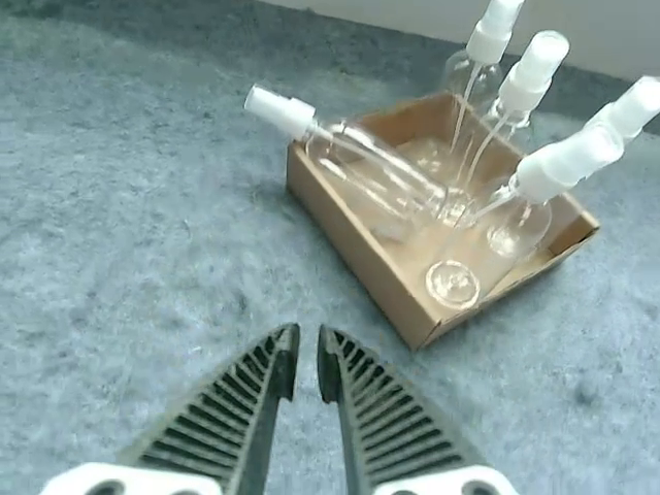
Input: If you measured from the camera, would the surface at <551, 152> or the box at <351, 241> be closer?
Output: surface at <551, 152>
Input: In three-dimensional space, how far apart are the box at <351, 241> and the surface at <407, 470>? (Unit: mm) Digits only.
Output: 202
Input: If you measured straight from the surface at <192, 447> to the surface at <613, 377> with a ruler, what would you get? (Unit: mm) Digits only.
Output: 296
Input: how about the surface at <613, 377>, is it farther than 390 millimeters from the camera
Output: No.
Input: I want to know how far the surface at <289, 473> is from the camera. (Unit: mm) Digits only.
Output: 230
